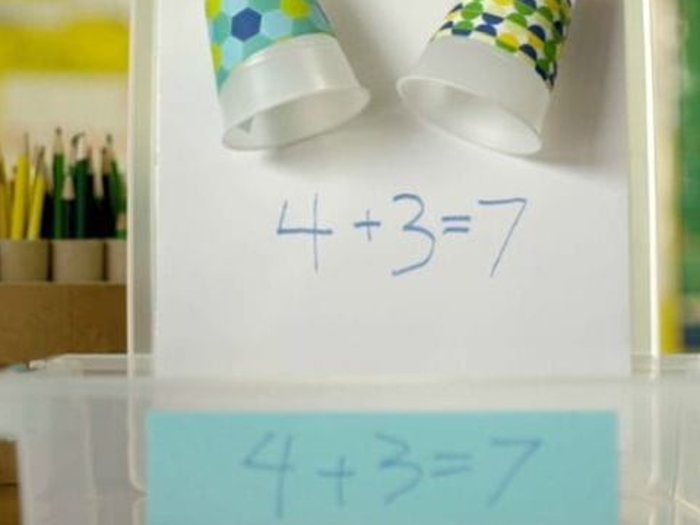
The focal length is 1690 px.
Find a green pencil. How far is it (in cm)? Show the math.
Position in the image: (81, 187)
Opposite edges: (81, 133), (82, 237)
Span in pixels = √((82 − 81)² + (237 − 133)²) = 104 px
Physical span ≈ 7.4 cm
Depth = focal length × physical span / span in pixels = 1690 × 7.4 / 104 = 120.2 cm
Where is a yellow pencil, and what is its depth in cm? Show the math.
Position in the image: (21, 192)
Opposite edges: (16, 239), (25, 135)
Span in pixels = √((25 − 16)² + (239 − 135)²) = 104 px
Physical span ≈ 7.3 cm
Depth = focal length × physical span / span in pixels = 1690 × 7.3 / 104 = 118.6 cm
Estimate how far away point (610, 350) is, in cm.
97.0
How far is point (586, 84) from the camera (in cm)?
100.1
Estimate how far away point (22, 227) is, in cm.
118.2
